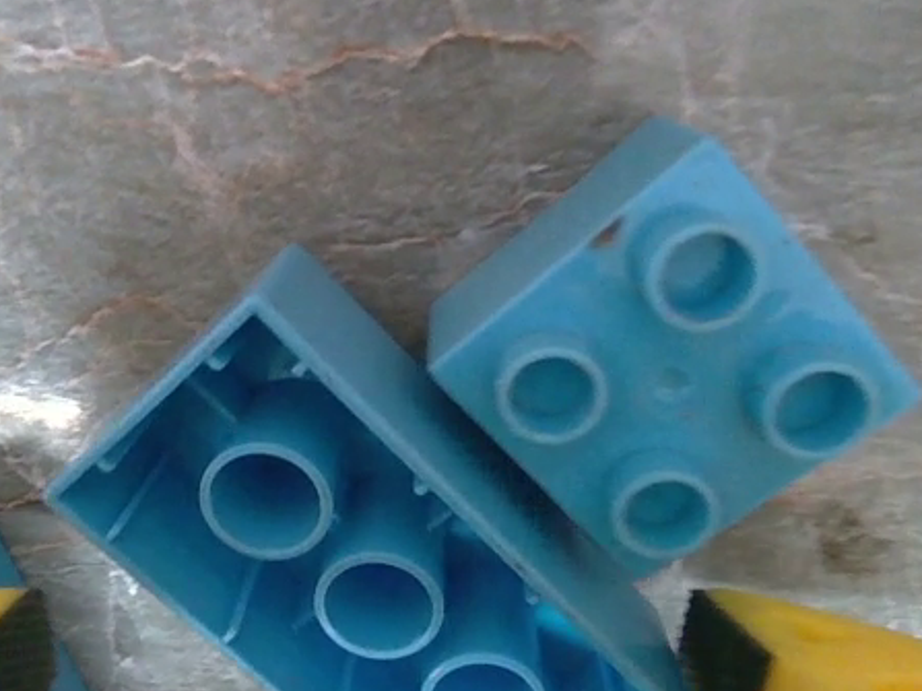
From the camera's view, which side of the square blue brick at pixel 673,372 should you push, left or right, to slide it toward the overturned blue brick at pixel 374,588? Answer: right
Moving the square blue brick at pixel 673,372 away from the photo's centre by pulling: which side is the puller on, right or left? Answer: right
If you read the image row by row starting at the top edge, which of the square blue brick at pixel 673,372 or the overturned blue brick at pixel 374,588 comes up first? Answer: the square blue brick
